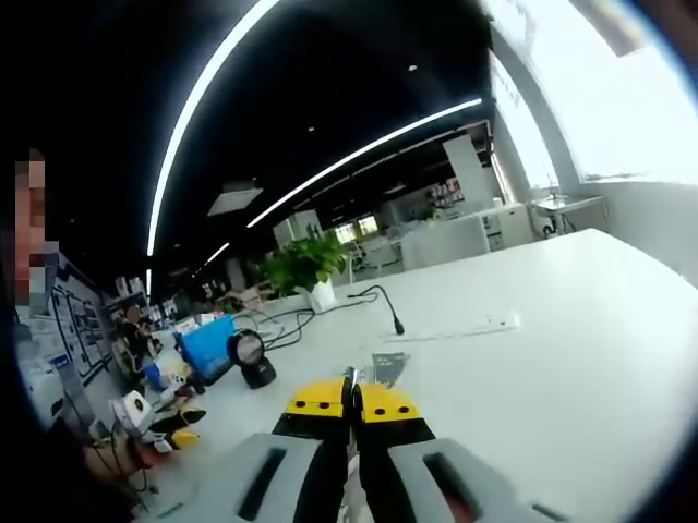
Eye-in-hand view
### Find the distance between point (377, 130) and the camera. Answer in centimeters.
Around 340.4 cm

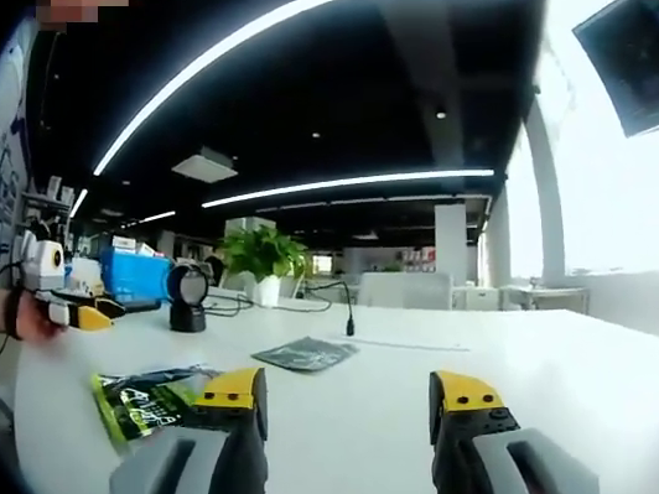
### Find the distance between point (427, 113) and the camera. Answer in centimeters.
Around 258.9 cm

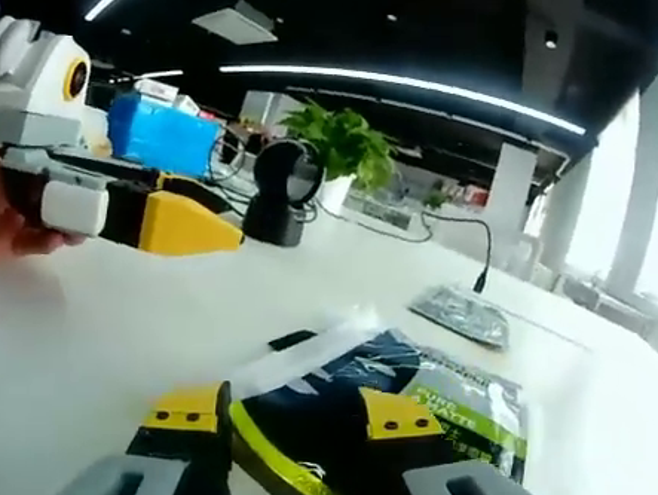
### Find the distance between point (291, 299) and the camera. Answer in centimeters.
Around 25.4 cm

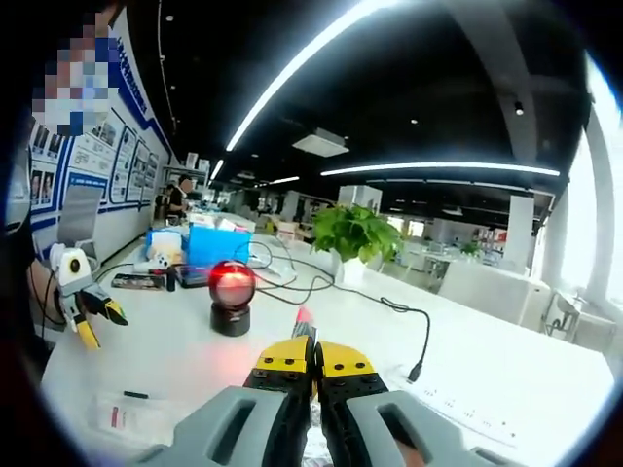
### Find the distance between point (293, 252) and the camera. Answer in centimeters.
Around 121.0 cm

